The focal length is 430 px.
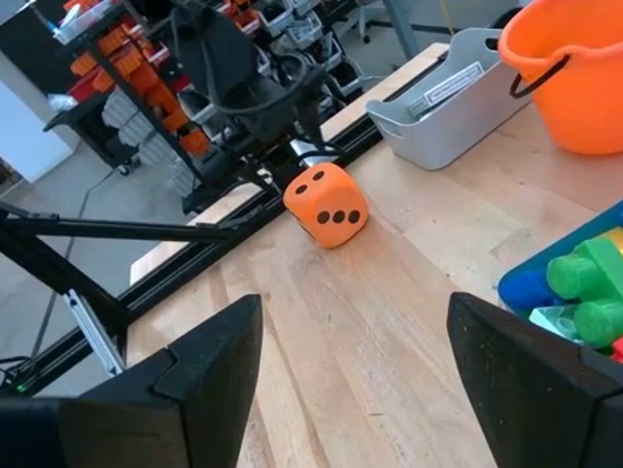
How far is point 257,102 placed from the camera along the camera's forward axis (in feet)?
1.406

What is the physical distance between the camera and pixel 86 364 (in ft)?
2.213

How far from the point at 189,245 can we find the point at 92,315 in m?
0.178

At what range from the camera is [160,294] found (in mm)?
680

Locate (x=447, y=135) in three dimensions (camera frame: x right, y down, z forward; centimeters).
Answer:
(16.6, -12.1, 52.1)

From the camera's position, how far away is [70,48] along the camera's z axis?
2.195 m

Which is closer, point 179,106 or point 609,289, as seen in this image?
point 609,289

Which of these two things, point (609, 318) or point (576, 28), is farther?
point (576, 28)

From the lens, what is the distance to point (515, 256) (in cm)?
40.3

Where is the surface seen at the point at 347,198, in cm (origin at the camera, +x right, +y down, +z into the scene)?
(4.3, -4.3, 52.1)

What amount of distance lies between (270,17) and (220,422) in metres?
2.251

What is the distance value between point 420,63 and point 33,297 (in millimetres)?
3531

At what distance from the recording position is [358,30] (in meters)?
3.719

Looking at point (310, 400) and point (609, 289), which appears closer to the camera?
point (609, 289)

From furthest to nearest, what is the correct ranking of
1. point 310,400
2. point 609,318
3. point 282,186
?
point 282,186 > point 310,400 > point 609,318

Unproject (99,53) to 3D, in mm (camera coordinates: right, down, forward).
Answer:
(-1115, -948, 2229)

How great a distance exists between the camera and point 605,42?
450mm

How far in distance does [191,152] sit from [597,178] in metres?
2.470

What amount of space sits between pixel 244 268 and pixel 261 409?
237mm

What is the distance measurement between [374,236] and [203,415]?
0.472m

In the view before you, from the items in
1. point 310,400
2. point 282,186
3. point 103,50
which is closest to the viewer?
point 310,400

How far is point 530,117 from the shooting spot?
0.531 metres

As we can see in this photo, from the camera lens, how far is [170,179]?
2.828 m
